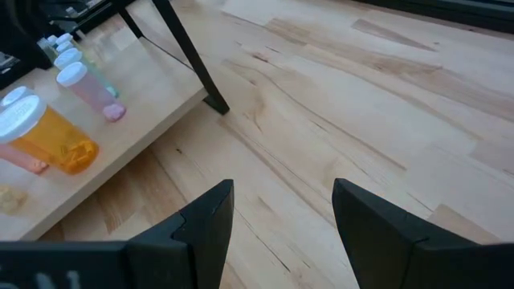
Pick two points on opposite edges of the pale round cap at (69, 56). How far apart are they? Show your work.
Real size ≈ 2.7 cm
Endpoints: (55, 64), (81, 51)
Size in the image = √((81 - 55)² + (64 - 51)²) = 29 px
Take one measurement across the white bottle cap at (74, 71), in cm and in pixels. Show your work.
Real size ≈ 2.6 cm
Endpoints: (60, 84), (83, 65)
Size in the image = √((83 - 60)² + (84 - 65)²) = 30 px
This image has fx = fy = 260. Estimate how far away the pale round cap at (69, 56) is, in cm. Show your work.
Depth = focal length × real size / size in the image = 260 × 2.7 / 29 = 24.2 cm
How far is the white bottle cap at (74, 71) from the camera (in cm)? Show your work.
Depth = focal length × real size / size in the image = 260 × 2.6 / 30 = 22.5 cm
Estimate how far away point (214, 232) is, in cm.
7.8
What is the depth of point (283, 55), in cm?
32.5
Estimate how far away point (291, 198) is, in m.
0.216
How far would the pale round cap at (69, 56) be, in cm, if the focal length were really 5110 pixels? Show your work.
Depth = focal length × real size / size in the image = 5110 × 2.7 / 29 = 475.8 cm
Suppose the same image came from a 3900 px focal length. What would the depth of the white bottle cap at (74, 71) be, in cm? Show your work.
Depth = focal length × real size / size in the image = 3900 × 2.6 / 30 = 338.0 cm
